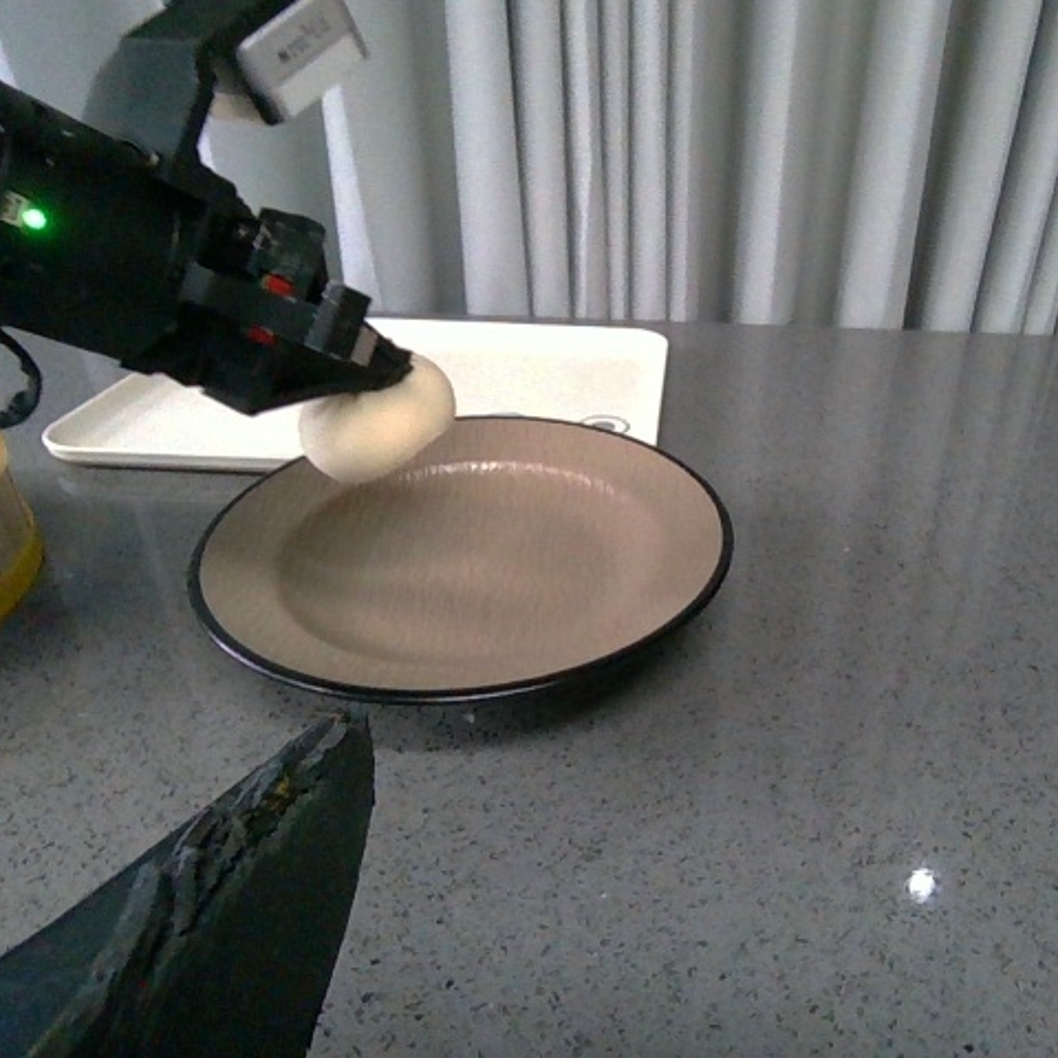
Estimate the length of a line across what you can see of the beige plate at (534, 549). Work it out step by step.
Actual size ≈ 20.9 cm
Edges: (207, 629), (718, 499)
Size in the image = √((718 − 207)² + (629 − 499)²) = 527 px
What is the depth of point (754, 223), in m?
0.751
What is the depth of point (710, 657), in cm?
37.0
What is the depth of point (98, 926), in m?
0.066
